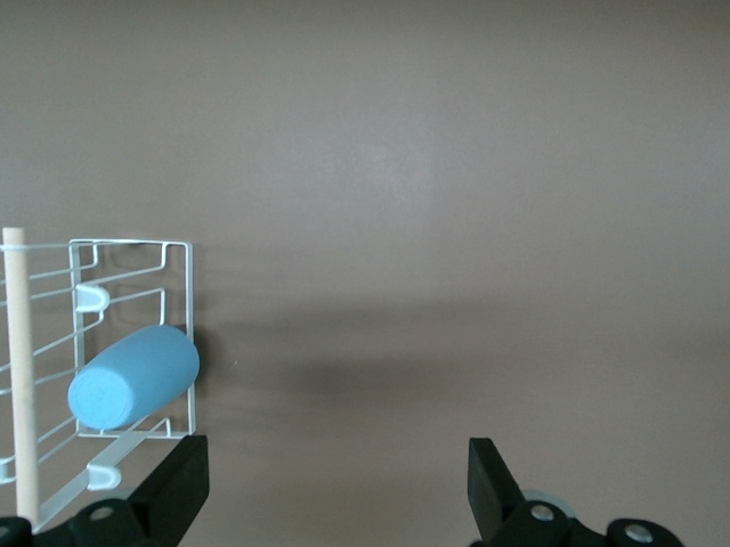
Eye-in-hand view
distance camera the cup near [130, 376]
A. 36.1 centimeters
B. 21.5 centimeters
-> A
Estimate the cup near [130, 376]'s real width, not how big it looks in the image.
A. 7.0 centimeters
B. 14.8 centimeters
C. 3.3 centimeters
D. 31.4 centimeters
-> A
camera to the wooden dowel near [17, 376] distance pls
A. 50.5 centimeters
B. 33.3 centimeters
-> B
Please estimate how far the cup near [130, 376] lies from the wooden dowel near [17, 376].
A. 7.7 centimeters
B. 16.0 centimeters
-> A
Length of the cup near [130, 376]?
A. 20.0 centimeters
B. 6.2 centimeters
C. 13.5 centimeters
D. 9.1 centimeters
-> C
